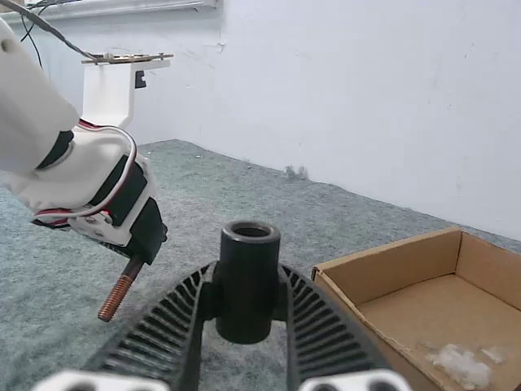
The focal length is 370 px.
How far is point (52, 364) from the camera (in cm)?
20.4
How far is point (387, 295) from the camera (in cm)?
29.1
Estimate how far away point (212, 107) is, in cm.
70.4
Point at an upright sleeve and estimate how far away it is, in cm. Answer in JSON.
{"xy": [248, 245], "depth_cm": 10.7}
